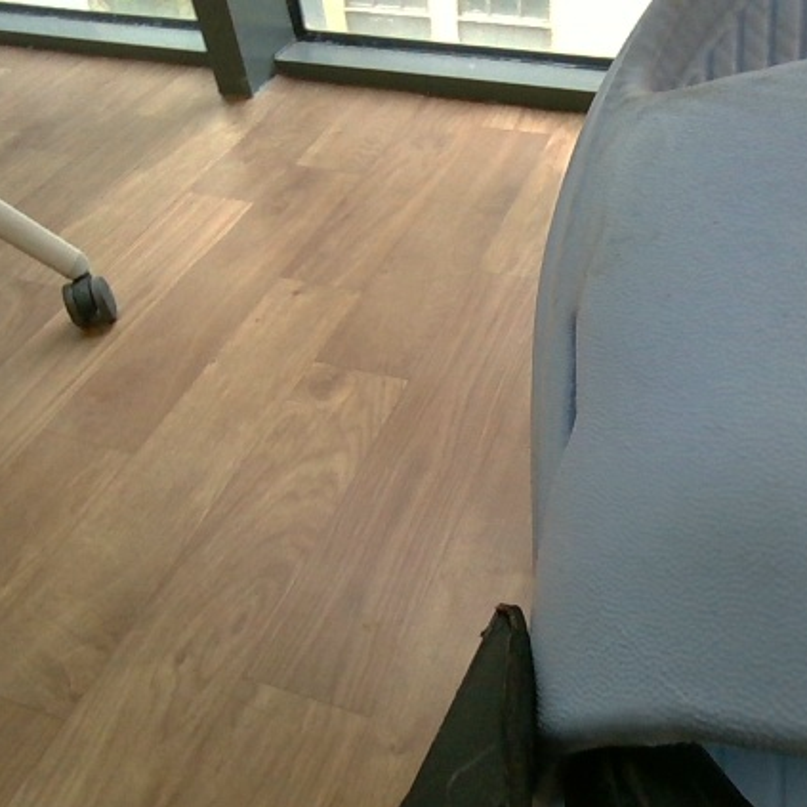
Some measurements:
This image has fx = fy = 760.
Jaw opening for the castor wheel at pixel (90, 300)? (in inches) I'd put it at 2.0 inches.
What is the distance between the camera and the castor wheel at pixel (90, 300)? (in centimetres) Close to 84.1 centimetres.
